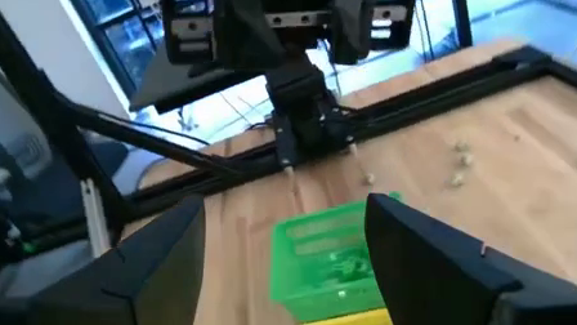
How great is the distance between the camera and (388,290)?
0.315 feet

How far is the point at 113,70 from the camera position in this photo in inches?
137.35

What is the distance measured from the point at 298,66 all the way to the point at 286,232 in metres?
0.26

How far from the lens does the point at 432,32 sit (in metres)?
2.95

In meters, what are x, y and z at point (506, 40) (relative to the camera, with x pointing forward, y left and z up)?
(0.771, -0.390, 0.220)

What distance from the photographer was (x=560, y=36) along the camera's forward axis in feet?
7.99

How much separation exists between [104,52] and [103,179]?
126.37 inches

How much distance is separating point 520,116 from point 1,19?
2.397 ft

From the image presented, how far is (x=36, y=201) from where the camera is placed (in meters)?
1.68

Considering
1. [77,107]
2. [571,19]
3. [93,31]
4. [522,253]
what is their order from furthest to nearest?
[93,31]
[571,19]
[77,107]
[522,253]

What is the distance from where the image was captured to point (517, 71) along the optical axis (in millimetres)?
668

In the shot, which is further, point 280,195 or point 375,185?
point 280,195

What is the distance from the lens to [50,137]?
612 millimetres

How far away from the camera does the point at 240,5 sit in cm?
26.1

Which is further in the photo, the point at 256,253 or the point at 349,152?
the point at 349,152

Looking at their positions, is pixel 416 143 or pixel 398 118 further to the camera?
pixel 398 118

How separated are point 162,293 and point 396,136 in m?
0.63

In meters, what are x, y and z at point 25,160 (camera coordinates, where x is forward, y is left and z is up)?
(1.817, 1.213, 0.007)

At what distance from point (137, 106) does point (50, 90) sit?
1.519 feet

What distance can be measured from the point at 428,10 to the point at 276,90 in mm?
2972

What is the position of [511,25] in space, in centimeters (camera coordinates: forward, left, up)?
(275.6, -143.1, 88.7)

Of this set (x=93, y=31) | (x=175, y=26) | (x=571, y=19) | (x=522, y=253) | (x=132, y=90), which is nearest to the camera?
(x=175, y=26)

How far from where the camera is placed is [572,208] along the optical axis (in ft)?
1.50
